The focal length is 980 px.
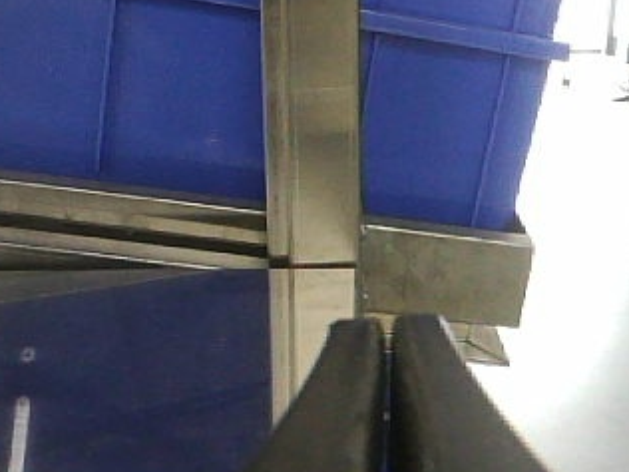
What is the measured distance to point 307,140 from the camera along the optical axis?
0.647 m

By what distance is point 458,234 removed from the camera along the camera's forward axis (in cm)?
72.8

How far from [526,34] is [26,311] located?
1.290 feet

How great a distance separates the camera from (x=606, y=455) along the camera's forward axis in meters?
2.044

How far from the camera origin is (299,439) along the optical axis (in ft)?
0.299

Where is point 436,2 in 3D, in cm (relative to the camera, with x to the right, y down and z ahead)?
(8.9, -17.1, 70.4)

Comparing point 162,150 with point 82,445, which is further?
point 162,150

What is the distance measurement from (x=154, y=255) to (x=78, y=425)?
0.218 metres

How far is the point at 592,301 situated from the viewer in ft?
8.785

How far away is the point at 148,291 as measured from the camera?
2.083 feet

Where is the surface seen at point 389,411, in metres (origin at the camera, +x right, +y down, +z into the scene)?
(0.008, 0.018, 0.105)

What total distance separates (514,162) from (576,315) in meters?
1.961

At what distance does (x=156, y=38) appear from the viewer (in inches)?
28.15

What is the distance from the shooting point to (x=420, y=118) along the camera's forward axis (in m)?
0.736

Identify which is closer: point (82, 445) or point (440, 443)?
point (440, 443)

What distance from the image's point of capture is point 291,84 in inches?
24.97

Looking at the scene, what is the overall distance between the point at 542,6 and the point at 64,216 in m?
0.379

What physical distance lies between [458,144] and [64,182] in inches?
11.49

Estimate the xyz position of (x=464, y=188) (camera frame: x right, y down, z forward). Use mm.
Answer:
(117, -37, 755)

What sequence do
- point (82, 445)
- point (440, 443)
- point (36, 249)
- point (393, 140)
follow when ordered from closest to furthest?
point (440, 443)
point (82, 445)
point (36, 249)
point (393, 140)

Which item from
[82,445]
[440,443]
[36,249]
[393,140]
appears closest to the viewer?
[440,443]
